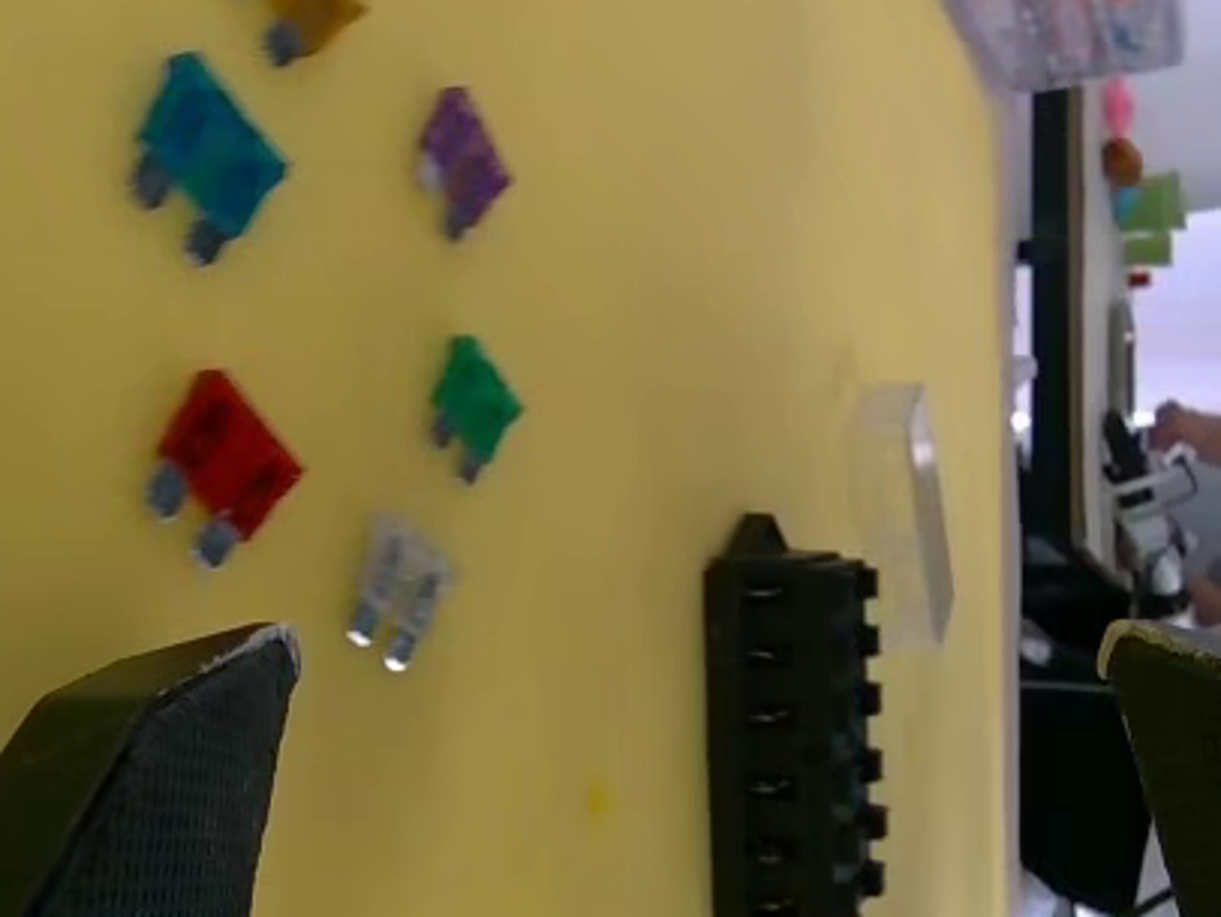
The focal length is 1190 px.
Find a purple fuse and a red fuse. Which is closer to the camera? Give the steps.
Purple fuse: at (458, 166), depth ≈ 18.6 cm
Red fuse: at (224, 458), depth ≈ 14.2 cm
Comparison: 14.2 < 18.6
Closer: red fuse
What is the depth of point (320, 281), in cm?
16.0
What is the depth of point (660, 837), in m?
0.259
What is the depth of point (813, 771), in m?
0.281
